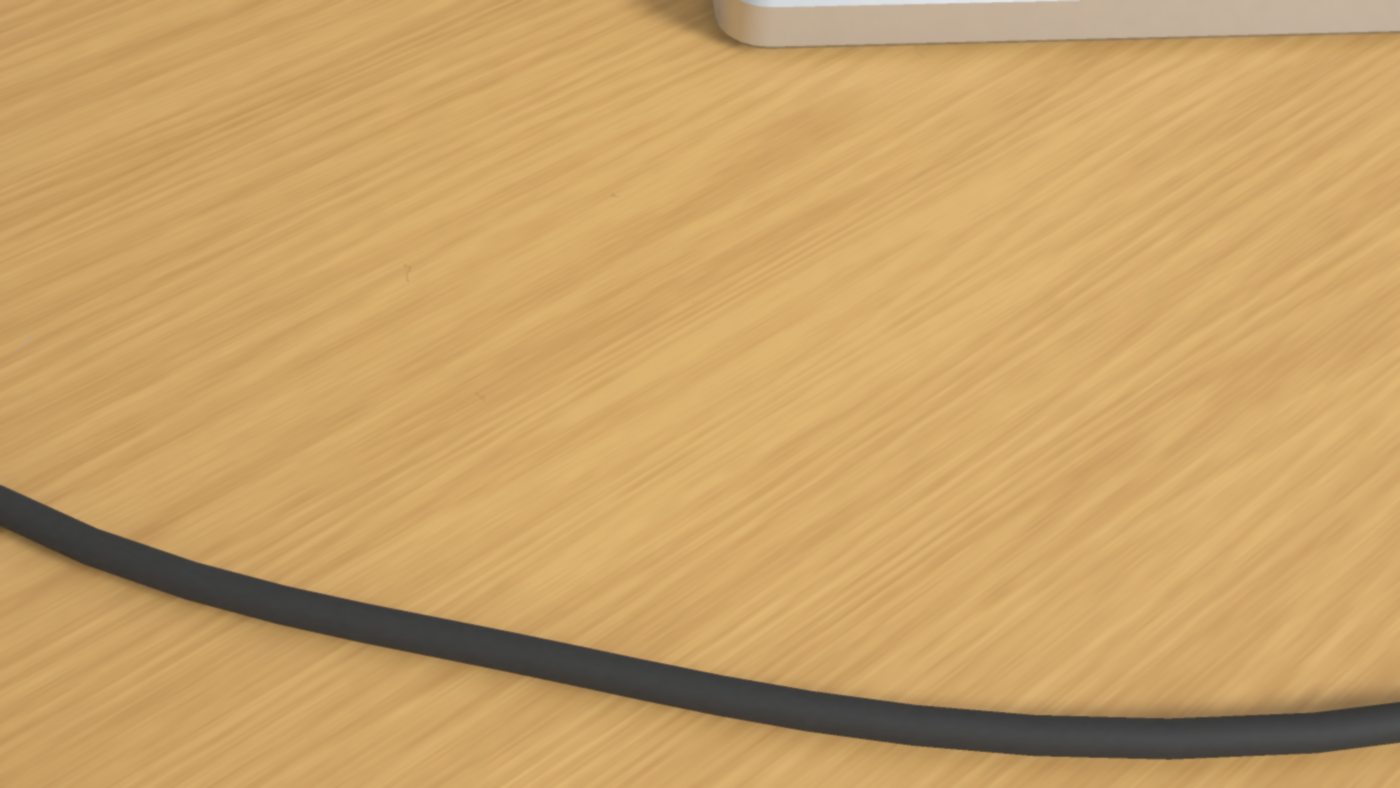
The distance between the lens and the point at (74,531) is 20.1 cm.
Comparing how far the point at (1351,563) and the point at (325,35) are from the camera, the farther is the point at (325,35).
The range from the camera to the point at (608,174) is 25.5 cm.
